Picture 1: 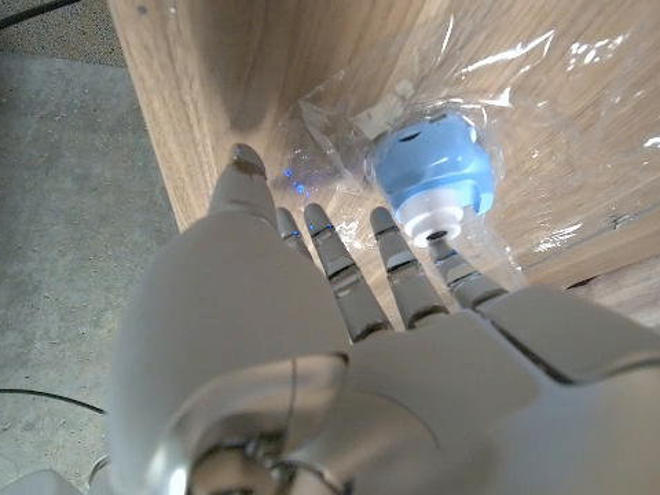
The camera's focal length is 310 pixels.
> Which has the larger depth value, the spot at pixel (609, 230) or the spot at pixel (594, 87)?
the spot at pixel (609, 230)
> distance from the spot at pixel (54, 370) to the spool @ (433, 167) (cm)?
about 89.8 cm
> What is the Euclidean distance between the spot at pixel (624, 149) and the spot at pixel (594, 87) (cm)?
about 9.1 cm
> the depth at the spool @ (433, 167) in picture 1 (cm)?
about 15.0 cm
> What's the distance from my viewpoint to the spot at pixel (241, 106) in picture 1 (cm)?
about 14.1 cm
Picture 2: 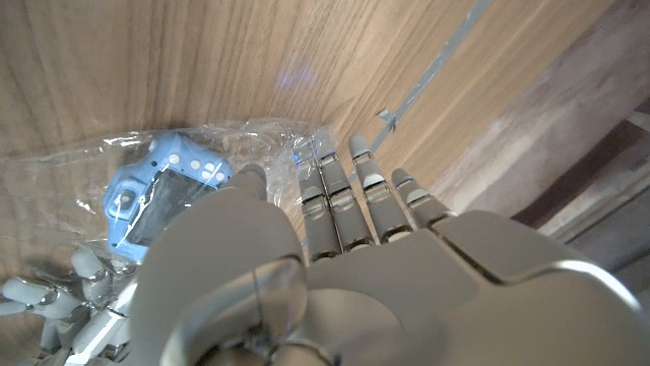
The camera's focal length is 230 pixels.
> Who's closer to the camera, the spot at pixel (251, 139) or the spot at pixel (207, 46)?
the spot at pixel (207, 46)
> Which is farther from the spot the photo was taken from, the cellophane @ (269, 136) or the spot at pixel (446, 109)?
the spot at pixel (446, 109)
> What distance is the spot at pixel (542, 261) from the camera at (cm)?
about 5.6 cm
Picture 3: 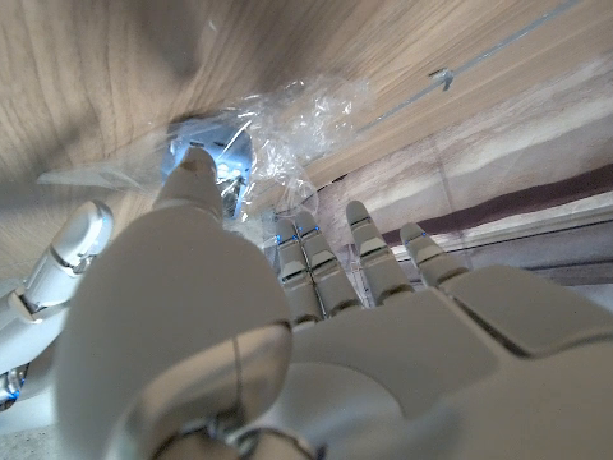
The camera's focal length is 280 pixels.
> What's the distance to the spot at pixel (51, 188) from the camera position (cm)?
about 22.3 cm
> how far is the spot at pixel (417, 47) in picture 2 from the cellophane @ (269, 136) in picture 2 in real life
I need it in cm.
about 16.0 cm
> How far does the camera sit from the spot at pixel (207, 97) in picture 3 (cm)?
about 17.2 cm
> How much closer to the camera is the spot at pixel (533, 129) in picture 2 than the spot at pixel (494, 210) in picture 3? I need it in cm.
12.8 cm
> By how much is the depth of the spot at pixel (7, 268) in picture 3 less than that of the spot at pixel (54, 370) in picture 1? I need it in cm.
18.4 cm
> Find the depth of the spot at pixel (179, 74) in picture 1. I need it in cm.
about 12.4 cm
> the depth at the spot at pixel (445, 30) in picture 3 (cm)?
about 19.0 cm
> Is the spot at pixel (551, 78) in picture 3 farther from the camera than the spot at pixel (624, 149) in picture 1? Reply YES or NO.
YES
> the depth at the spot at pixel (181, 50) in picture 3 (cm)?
about 12.8 cm
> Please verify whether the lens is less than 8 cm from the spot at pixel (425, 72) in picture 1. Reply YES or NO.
NO
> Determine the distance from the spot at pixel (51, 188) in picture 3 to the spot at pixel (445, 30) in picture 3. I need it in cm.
about 30.9 cm
